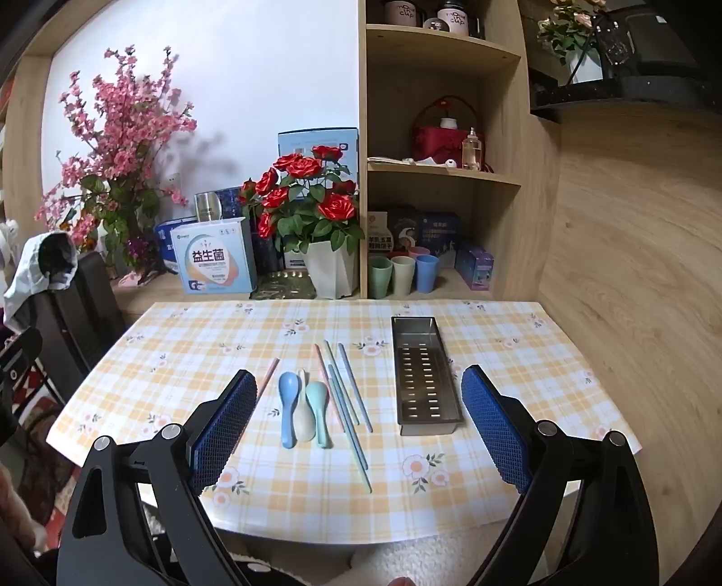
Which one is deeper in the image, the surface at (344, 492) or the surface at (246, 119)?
surface at (246, 119)

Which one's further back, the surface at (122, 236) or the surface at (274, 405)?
surface at (122, 236)

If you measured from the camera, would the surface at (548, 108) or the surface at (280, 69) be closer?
surface at (548, 108)

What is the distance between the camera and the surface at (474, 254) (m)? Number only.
0.820

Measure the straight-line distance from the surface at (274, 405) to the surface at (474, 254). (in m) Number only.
0.717

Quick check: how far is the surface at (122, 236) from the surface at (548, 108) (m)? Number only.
1.562

